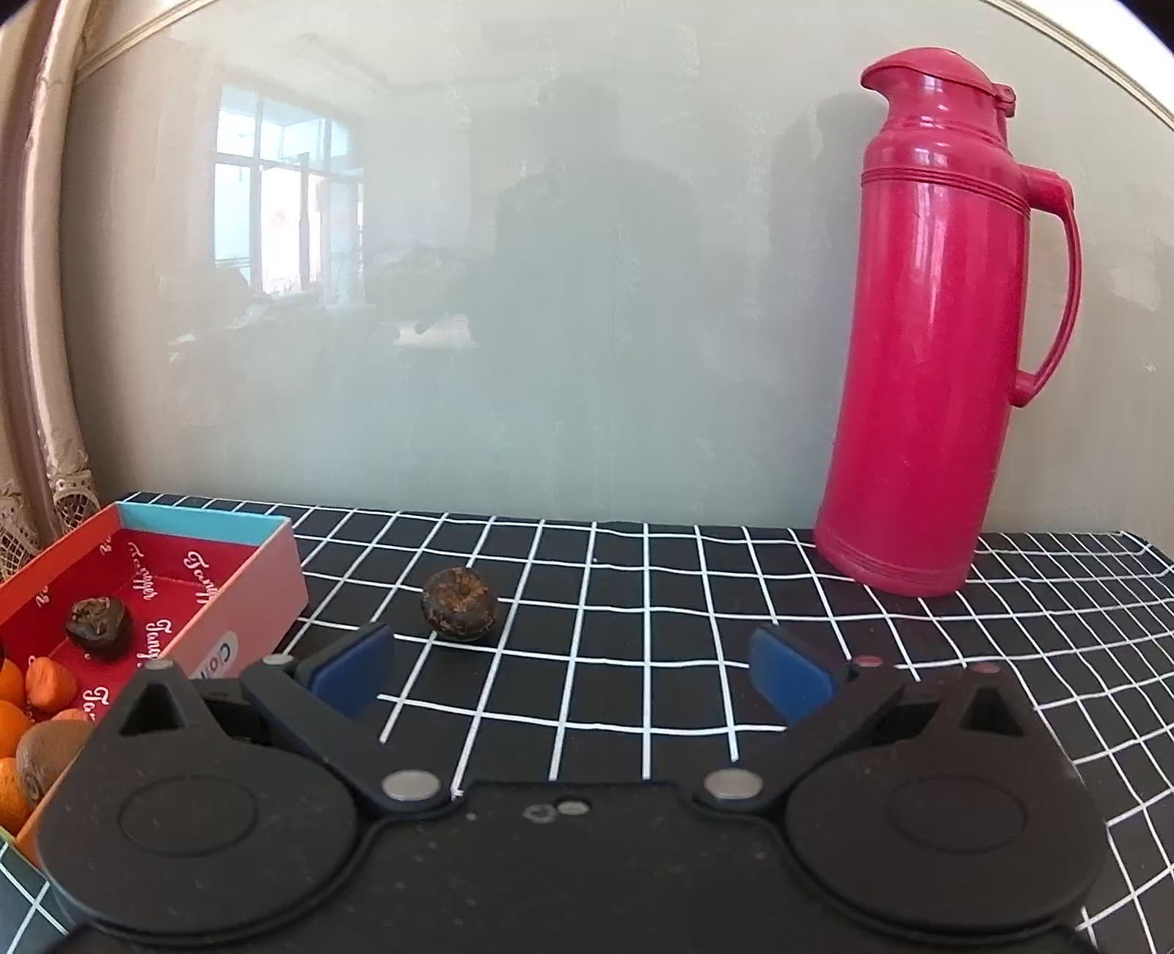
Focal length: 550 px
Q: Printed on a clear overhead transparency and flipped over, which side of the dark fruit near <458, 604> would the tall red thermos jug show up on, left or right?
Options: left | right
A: left
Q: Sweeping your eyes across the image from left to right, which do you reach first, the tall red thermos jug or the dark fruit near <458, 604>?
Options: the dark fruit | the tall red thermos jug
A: the dark fruit
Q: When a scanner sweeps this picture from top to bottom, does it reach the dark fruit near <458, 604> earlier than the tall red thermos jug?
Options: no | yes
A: no
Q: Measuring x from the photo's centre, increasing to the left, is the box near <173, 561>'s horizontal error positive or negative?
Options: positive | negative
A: positive
